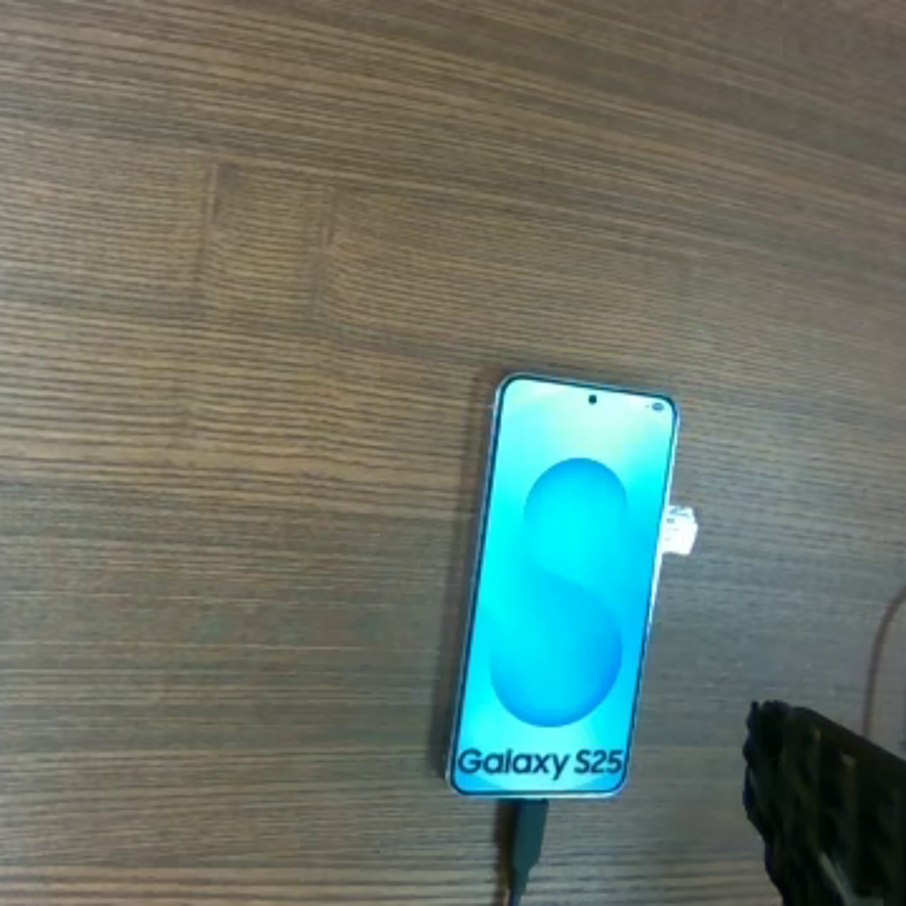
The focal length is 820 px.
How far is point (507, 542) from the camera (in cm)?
27.7
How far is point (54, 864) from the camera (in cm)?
25.0
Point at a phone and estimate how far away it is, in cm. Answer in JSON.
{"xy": [585, 436], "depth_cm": 28.0}
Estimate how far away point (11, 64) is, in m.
0.232
